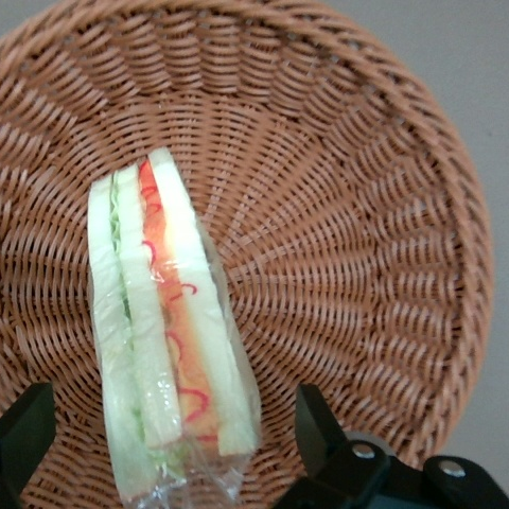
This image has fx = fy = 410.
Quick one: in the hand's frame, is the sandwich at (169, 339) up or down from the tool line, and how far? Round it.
Up 3 cm
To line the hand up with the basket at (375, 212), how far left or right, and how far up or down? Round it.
Right 11 cm / up 7 cm
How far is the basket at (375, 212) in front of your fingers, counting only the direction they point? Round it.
8 cm
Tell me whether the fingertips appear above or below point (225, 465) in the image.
Above
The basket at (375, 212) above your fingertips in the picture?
Yes
